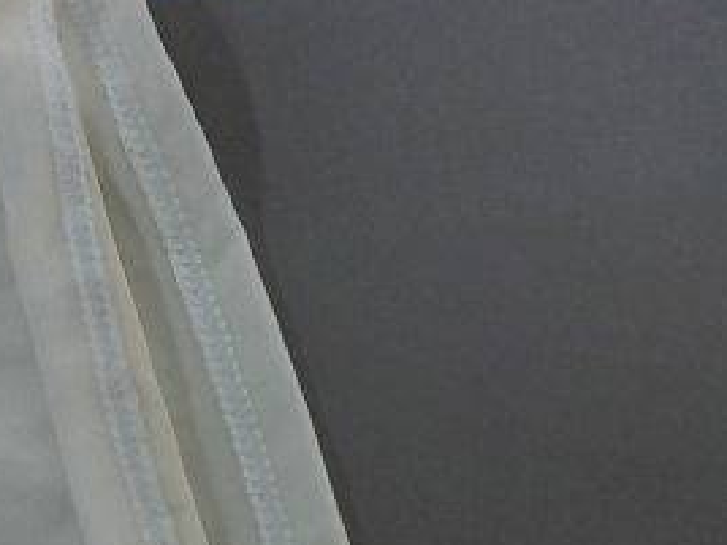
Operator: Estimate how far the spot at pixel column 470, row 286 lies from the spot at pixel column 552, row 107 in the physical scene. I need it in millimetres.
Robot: Approximately 47 millimetres.
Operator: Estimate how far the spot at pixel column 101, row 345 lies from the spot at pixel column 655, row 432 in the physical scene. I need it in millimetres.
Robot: Approximately 127 millimetres.
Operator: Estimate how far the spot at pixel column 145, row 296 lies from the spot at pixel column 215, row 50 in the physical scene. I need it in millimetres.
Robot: Approximately 64 millimetres.
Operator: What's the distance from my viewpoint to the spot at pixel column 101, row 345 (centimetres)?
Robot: Maybe 29.3 centimetres.
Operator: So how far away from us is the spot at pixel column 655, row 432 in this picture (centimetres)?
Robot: The camera is 27.0 centimetres from the spot at pixel column 655, row 432.
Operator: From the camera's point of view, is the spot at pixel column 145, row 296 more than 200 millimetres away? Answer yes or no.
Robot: yes
